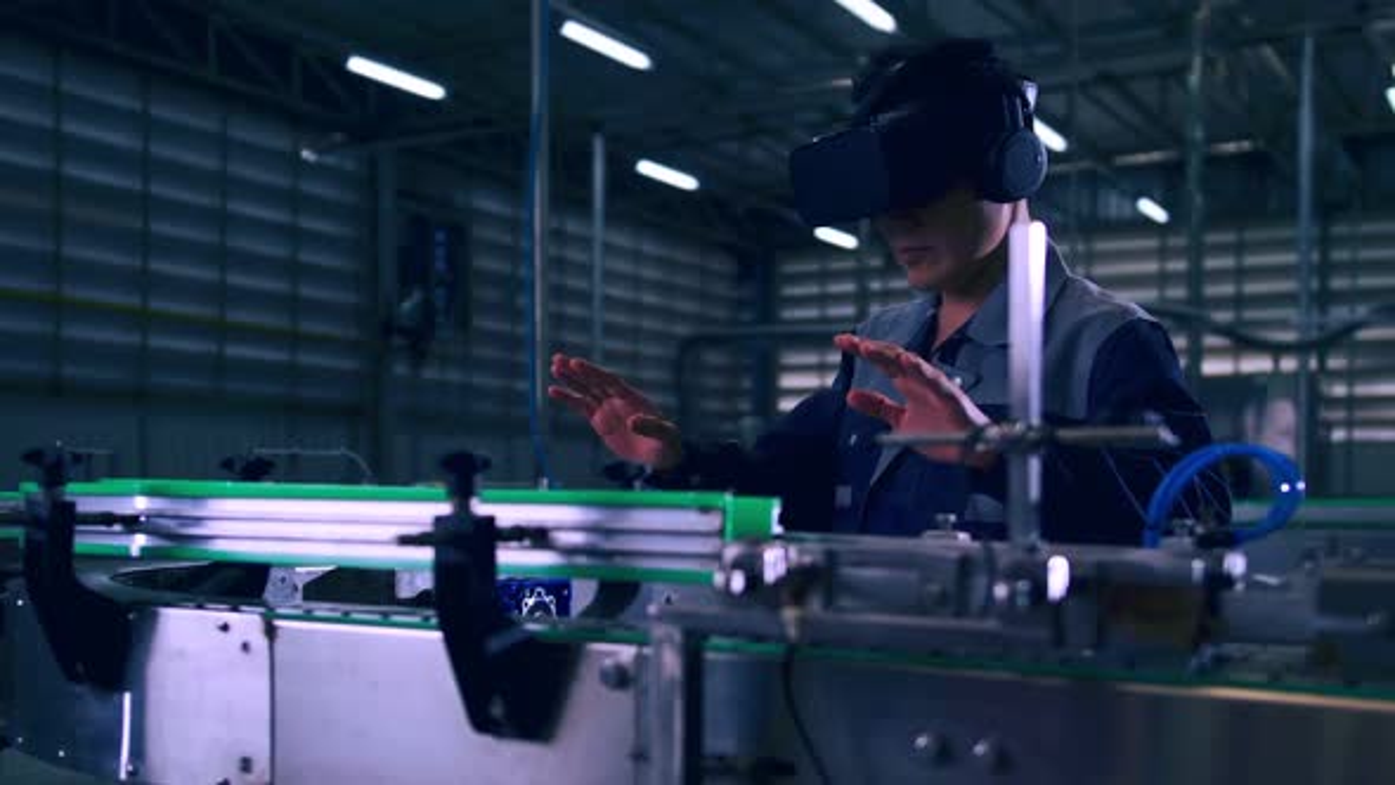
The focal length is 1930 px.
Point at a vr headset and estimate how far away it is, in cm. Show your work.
Position in the image: (923, 152)
Edges: (793, 185), (1029, 126)
Size in pixels = √((1029 - 793)² + (185 - 126)²) = 243 px
Real size ≈ 31.9 cm
Distance from the camera = focal length · real size / size in pixels = 1930 · 31.9 / 243 = 253.4 cm
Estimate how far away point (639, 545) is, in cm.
220.4
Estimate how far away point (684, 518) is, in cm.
217.6
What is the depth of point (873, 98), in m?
2.601
